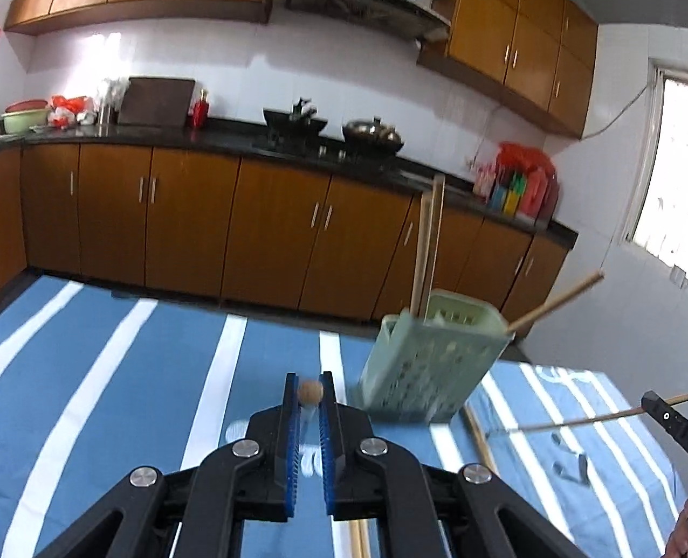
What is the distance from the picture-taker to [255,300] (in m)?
1.519

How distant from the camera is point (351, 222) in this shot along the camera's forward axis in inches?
56.19

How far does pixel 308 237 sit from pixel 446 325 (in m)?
1.184

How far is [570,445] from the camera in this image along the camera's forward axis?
0.377 m

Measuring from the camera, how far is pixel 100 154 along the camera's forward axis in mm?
1045

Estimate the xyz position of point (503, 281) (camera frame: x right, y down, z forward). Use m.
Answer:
(0.906, 0.003, 1.729)

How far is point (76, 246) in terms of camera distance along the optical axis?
46.92 inches

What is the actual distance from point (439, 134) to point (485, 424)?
1868 millimetres

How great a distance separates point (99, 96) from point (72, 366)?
1805 millimetres

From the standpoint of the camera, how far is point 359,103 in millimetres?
1698

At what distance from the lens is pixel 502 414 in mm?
411

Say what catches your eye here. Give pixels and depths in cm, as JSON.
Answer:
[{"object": "wooden chopstick", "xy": [310, 391], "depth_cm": 11.8}, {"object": "green perforated utensil holder", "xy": [428, 367], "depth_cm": 31.1}]

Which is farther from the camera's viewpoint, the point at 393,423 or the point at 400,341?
the point at 393,423

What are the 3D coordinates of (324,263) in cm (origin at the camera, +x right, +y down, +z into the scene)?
(-8.8, -6.9, 149.3)

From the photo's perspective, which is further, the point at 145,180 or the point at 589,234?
the point at 589,234

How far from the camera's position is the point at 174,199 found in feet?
4.002

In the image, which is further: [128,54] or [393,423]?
[128,54]

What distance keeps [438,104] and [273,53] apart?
0.993 meters
